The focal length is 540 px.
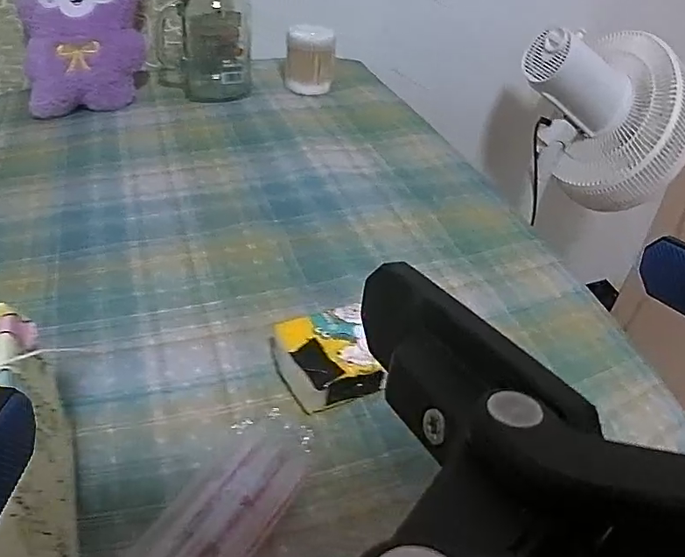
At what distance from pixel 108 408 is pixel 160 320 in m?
0.071

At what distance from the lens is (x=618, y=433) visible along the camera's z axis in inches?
11.25

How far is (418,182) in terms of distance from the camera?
46.6 centimetres

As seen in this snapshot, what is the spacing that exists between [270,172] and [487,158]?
58.4 cm

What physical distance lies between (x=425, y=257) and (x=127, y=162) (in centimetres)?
27.3

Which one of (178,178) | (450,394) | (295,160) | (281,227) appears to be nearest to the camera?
(450,394)

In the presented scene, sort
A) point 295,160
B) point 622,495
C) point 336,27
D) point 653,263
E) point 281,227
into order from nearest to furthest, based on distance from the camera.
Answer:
point 622,495
point 653,263
point 281,227
point 295,160
point 336,27

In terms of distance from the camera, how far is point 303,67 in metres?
0.568

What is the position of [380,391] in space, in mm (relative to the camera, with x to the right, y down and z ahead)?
(22, 63, 297)

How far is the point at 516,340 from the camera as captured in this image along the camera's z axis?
33.6cm

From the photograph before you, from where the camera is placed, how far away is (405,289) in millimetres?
92

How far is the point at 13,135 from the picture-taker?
18.51 inches

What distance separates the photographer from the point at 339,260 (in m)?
0.376

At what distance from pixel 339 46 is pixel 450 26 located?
182mm

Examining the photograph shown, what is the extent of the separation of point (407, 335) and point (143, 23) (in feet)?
2.047

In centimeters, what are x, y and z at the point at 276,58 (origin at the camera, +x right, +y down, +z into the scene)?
(-8.1, -28.9, 66.4)

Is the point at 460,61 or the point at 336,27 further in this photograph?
the point at 460,61

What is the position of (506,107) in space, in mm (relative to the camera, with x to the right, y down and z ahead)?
(291, -285, 866)

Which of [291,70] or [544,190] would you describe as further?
[544,190]

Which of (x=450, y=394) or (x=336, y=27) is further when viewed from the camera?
(x=336, y=27)

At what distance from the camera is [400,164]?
487mm

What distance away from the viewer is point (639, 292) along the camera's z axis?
4.273 feet

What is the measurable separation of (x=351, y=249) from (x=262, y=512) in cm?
21.2
